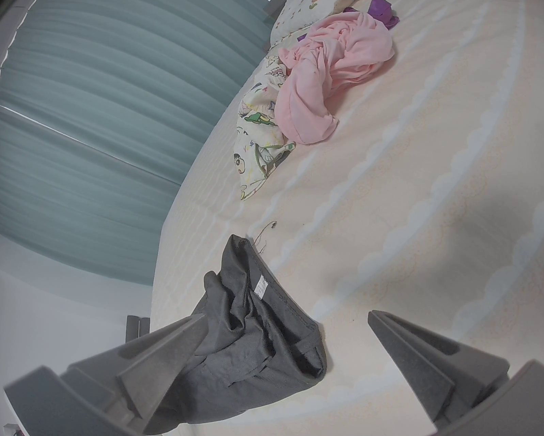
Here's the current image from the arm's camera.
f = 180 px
**Question:** the surface at (225, 152) vs the surface at (142, 194), which is further away
**Answer:** The surface at (142, 194)

**Question:** Determine whether the surface at (342, 76) is positioned at a distance of less than 0.1 m from the camera.
**Answer:** No

**Question:** How much extra distance from the camera does the surface at (278, 272) have compared with the surface at (430, 167)? Answer in metres. No need to be exact.
**Answer:** 0.09 m

**Question:** How far do you reckon the surface at (397, 121) is from the surface at (225, 152)? Answer in metres. No need to be exact.
**Answer:** 0.52 m

**Question:** Depth to the surface at (347, 150), please. Answer in metres. No need to be exact.
**Answer:** 0.18 m

**Question:** I want to know how far the surface at (397, 121) is from the camera. Answer in metres. No need to be exact.
**Answer:** 0.15 m

**Question:** How far off is the surface at (347, 150) from the surface at (142, 194)? Answer in metres. No need to be exact.
**Answer:** 1.83 m

